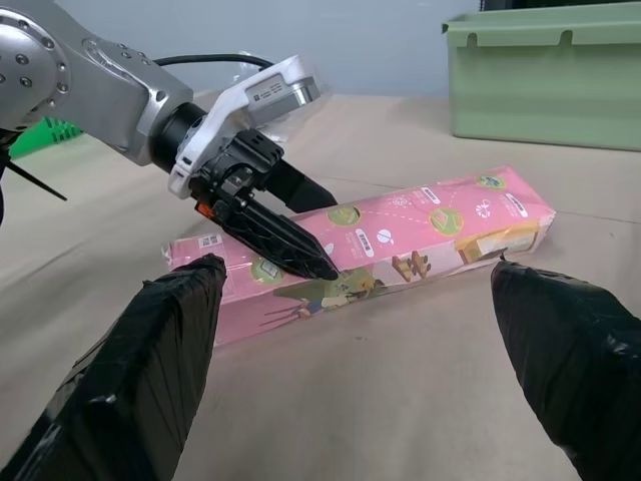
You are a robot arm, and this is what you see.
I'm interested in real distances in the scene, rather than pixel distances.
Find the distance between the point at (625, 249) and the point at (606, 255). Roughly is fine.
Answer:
About 18 mm
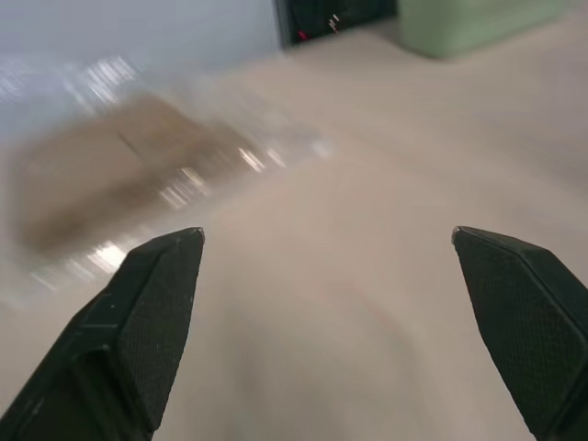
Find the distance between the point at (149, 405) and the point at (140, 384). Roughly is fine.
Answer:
About 6 mm
